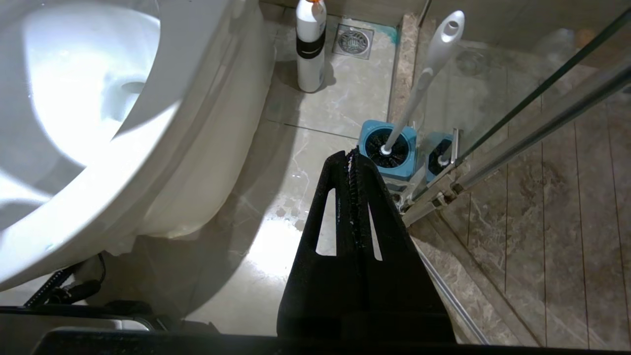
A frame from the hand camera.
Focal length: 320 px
How distant is the floor drain at (355, 41) from the white bottle at (310, 47)?
Options: 26.3 centimeters | 12.9 centimeters

26.3 centimeters

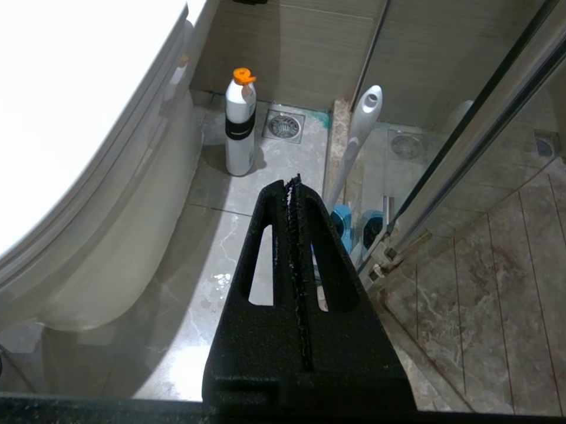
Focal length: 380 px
How distant is the brush handle at (357, 136) from the orange cap at (242, 76)?
Options: 30.6 centimeters | 15.5 centimeters

30.6 centimeters

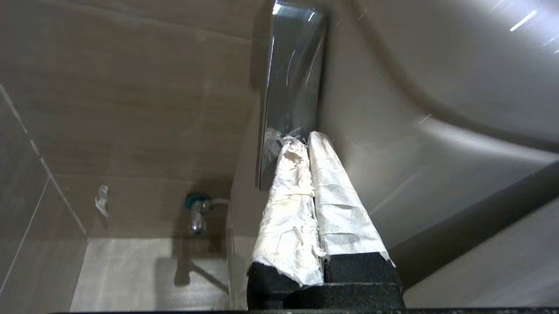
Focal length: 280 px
How distant is the spot at (47, 243) from the spot at (39, 242)?
Options: 5.1 centimeters | 2.6 centimeters | 1.3 centimeters | 10.1 centimeters

2.6 centimeters

